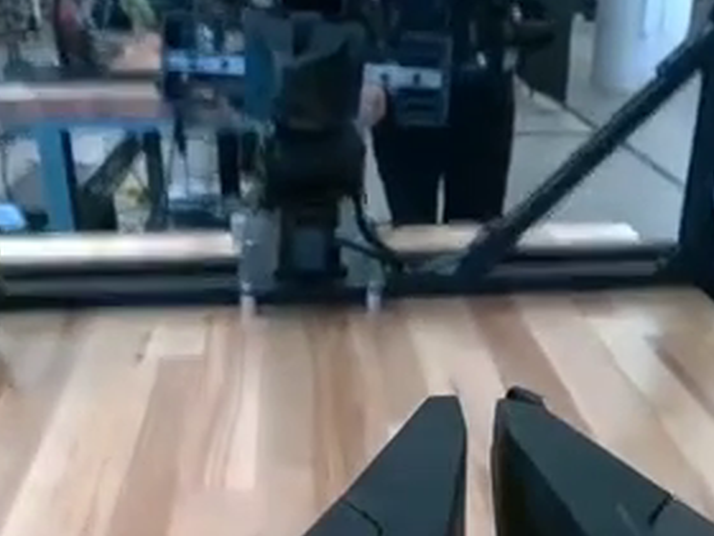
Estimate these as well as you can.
Estimate depth: point 189,264. (Unit: metres)

0.772

What's the z-distance of point 59,105 from the camera in metres?

1.653

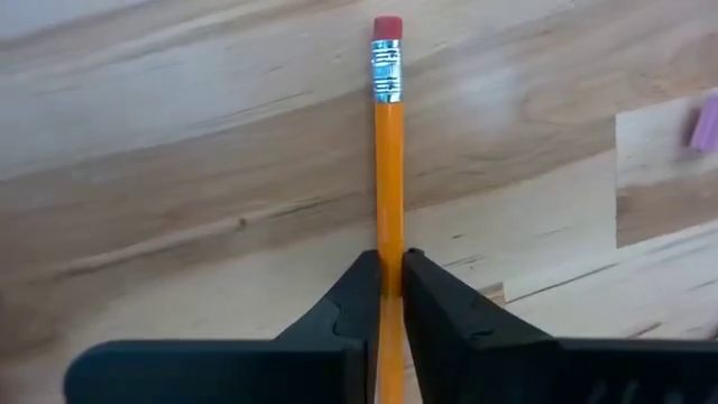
Estimate depth: point 67,19. (Unit: metres)

0.080

What's the z-distance of point 684,342 from the camera in metres?

0.036

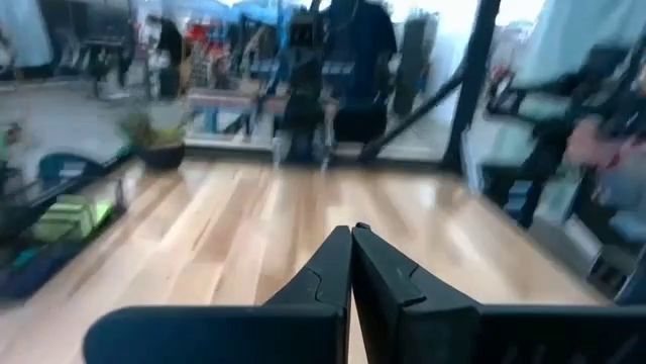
Estimate depth: point 201,313. (Unit: metres)

0.035

What's the z-distance of point 430,187 from the camera in metres?

0.716

